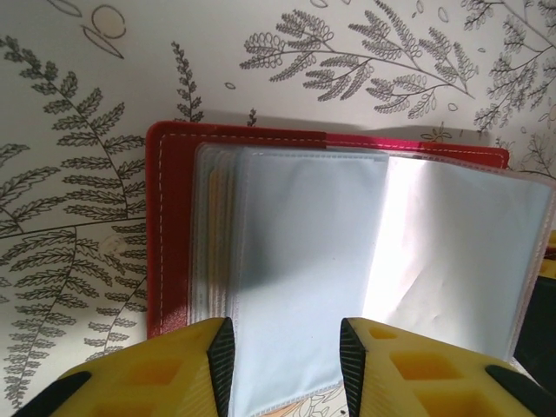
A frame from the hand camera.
### What is the true 3D distance from the point at (396, 15) to the point at (294, 224)? In mm, please. Return JSON.
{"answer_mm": 84}

### Which sits further from the lens, the point at (395, 115) or the point at (230, 197)? Return JSON.
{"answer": "point at (395, 115)"}

### Which is farther out, the point at (539, 146) or the point at (242, 184)? Return JSON.
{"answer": "point at (539, 146)"}

### Tell me the distance from the viewpoint to the point at (294, 224). In mm, please. Return JSON.
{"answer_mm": 108}

### the camera and the point at (396, 15) less than 60 millimeters apart? Return JSON.
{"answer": false}

### Give me the depth of the point at (291, 335). In mm, please. Return JSON.
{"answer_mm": 120}

